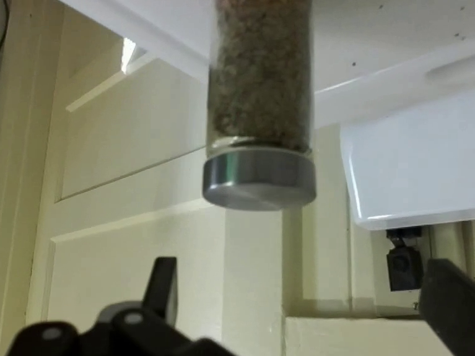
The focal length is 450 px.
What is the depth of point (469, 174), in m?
0.310
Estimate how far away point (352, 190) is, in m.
0.371
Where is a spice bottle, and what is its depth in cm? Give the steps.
Position in the image: (257, 166)
Edge pixels: (207, 104), (313, 104)
Apparent size = 313 − 207 = 106 px
Physical size ≈ 4.1 cm
Distance = focal length × physical size ÷ apparent size = 450 × 4.1 ÷ 106 = 17.4 cm
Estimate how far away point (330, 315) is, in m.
0.437
